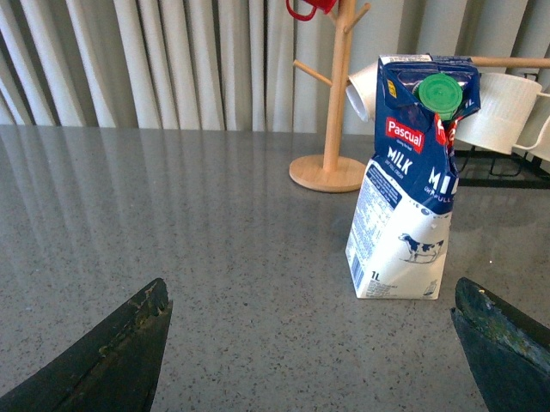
The wooden mug tree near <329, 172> stays where it is. Does the red cup need to move up or down in the image to get there? Answer: down
Which direction, right or left, would a robot push the red cup to get it to the green cap near <440, 92>? Answer: right
I'm trying to figure out the layout here. Is the green cap near <440, 92> on the left or the right of the wooden mug tree in the photo? Answer: right
Toward the green cap near <440, 92>, does the wooden mug tree need to move up or down in the image? Answer: up
If the robot picked up the red cup and carried it to the green cap near <440, 92>, would that object end up farther from the camera or closer to it than where it started? Answer: closer
Depth from the camera, the green cap near <440, 92> as reference: is the wooden mug tree farther or closer? Answer: farther
